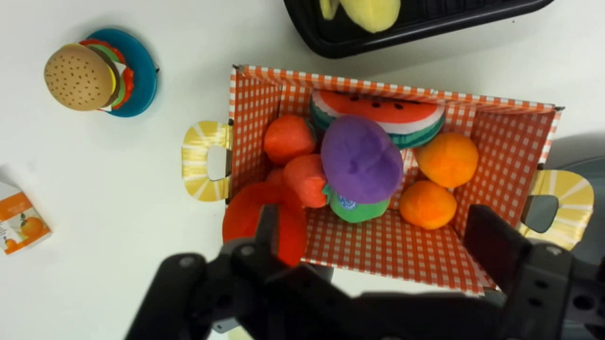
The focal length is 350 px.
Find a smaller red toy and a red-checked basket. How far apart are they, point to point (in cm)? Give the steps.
Smaller red toy: at (289, 140), depth: about 33.9 cm
Red-checked basket: at (401, 246), depth: about 36.2 cm
Difference across the image: about 15.9 cm
Depth difference = 36.2 - 33.9 = 2.3 cm
Distance = sqrt(difference across the image^2 + depth difference^2) = sqrt(15.9^2 + 2.3^2) = 16.1 cm
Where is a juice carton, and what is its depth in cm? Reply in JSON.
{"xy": [21, 222], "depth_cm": 45.3}
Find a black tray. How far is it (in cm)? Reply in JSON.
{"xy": [425, 32], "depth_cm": 32.0}
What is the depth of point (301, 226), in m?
0.30
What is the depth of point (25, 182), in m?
0.47
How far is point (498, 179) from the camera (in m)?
0.32
